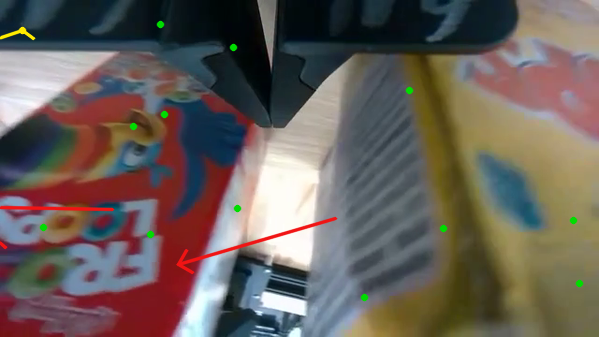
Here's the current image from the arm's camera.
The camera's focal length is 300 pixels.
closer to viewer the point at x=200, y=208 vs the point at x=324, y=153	The point at x=200, y=208.
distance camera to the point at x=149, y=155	88 mm.
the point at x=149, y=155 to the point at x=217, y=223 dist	32 mm.
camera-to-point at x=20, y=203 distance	74 mm.
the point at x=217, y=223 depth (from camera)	76 mm.
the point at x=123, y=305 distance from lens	60 mm.
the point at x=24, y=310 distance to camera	58 mm.
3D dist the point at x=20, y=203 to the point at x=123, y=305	40 mm.
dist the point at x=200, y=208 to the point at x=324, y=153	95 mm.
